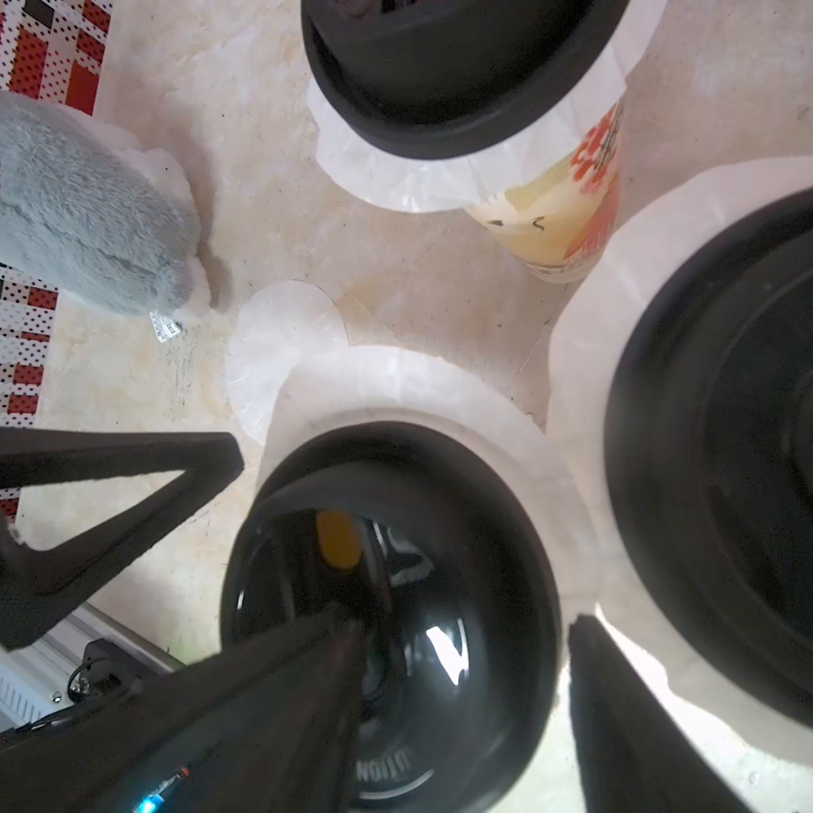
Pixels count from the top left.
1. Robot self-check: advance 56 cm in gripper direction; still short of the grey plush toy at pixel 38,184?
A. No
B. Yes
A
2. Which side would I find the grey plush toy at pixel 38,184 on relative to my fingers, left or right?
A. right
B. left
B
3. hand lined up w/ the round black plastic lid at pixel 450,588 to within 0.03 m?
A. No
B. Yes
B
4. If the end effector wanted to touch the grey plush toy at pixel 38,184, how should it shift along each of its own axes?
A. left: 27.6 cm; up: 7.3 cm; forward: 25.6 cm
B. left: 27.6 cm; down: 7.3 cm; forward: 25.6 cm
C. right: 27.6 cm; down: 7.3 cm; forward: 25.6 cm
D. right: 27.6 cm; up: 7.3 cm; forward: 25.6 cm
A
